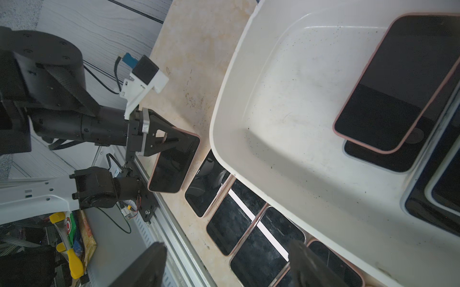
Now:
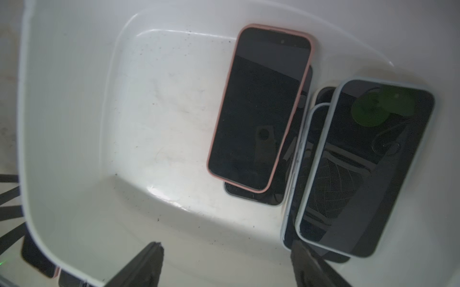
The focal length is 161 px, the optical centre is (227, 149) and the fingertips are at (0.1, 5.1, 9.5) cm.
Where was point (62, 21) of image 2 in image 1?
[267, 18]
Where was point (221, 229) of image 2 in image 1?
[329, 187]
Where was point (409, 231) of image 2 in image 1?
out of view
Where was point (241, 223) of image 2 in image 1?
[352, 186]
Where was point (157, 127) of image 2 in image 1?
[291, 96]
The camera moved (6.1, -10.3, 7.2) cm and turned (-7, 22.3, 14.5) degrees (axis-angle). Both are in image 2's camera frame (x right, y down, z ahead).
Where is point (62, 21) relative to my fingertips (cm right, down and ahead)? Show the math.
In image 1: (267, 18)
Lens distortion: small
Corrected for the turn = (267, 18) rotated by (7, -22.3, -14.5) degrees = (163, -20)
Disparity in x = 163 − 62 = 101 px
Pixels from centre = 163 − 227 = -64 px
Depth = (focal length × move right − pixels from centre × move ahead) ÷ disparity = (161 × 6.1 − (-64) × 7.2) ÷ 101 = (982.1 − (-460.8)) ÷ 101 = 1442.9 ÷ 101 = 14.3 cm
Right of the camera ≈ -14.6 cm
Down from the camera ≈ -10.6 cm
From the fingertips = (right, down, depth) − fingertips = (-14.6, -10.6, 14.3) − (0.1, 5.1, 9.5) = (-14.7, -15.7, 4.8) cm
Would closing now pinch that exact spot? no
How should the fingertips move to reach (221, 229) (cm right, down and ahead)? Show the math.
In image 1: (329, 187)
Lens distortion: small
Corrected for the turn = (329, 187) rotated by (7, -22.3, -14.5) degrees = (258, 147)
Disparity in y = 147 − 229 = -82 px
Pixels from centre = 147 − 149 = -2 px
Depth = (focal length × move down − pixels from centre × move ahead) ÷ disparity = (161 × (-10.3) − (-2) × 7.2) ÷ (-82) = (-1658.3 − (-14.4)) ÷ (-82) = -1643.9 ÷ (-82) = 20.0 cm
Right of the camera ≈ -0.7 cm
Down from the camera ≈ 9.2 cm
From the fingertips = (right, down, depth) − fingertips = (-0.7, 9.2, 20.0) − (0.1, 5.1, 9.5) = (-0.8, 4.1, 10.5) cm
Would closing now pinch that exact spot? no
